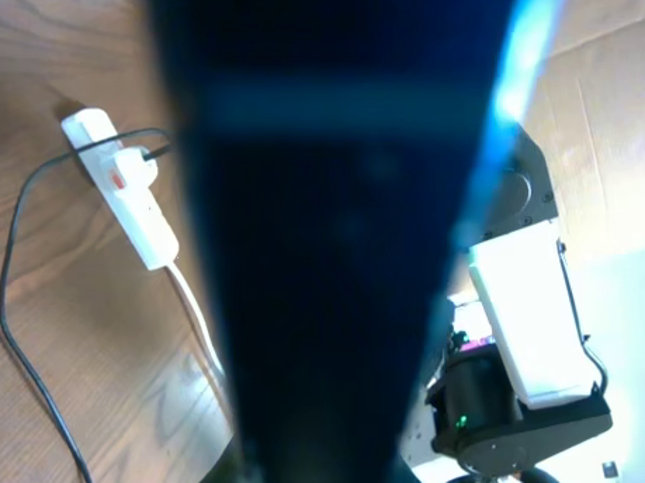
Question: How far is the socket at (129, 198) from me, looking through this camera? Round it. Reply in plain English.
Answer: It's about 54 cm away.

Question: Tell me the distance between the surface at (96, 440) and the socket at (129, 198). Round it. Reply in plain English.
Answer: Looks like 27 cm.

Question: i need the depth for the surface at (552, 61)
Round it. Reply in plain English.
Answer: 78 cm, roughly.

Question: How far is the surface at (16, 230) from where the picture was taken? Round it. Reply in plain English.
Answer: I'd estimate 41 cm.

